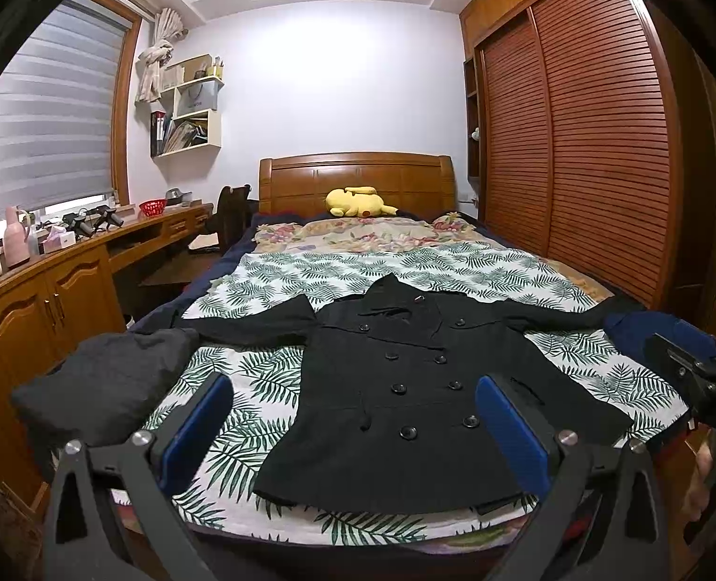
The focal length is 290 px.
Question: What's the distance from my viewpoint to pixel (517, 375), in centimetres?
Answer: around 44.1 cm

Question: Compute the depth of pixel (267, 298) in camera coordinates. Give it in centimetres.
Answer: around 83.3 cm

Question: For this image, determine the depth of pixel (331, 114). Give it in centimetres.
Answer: around 194.5 cm

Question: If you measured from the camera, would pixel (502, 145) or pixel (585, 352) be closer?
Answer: pixel (585, 352)

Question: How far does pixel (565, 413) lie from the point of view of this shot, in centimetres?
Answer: around 33.1 cm

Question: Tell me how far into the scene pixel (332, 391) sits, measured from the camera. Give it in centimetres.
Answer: around 44.2 cm

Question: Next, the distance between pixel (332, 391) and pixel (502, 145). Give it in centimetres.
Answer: around 175.4 cm

